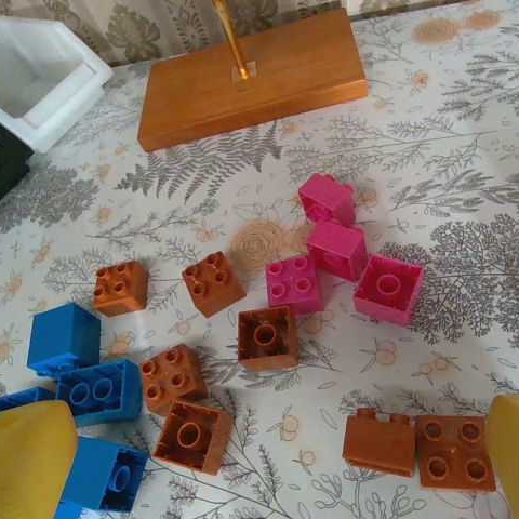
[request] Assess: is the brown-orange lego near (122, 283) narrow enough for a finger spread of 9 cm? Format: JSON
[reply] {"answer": true}
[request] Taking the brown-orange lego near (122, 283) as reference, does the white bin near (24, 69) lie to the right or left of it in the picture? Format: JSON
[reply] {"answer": "left"}
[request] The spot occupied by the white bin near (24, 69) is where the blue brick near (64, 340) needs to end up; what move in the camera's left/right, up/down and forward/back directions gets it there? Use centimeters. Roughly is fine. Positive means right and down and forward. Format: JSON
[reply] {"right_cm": -18, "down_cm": -29, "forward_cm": 26}
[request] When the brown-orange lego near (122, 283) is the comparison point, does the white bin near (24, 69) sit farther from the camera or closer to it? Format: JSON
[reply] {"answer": "farther"}
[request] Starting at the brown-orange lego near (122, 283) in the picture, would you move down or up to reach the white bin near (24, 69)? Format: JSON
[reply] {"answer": "up"}
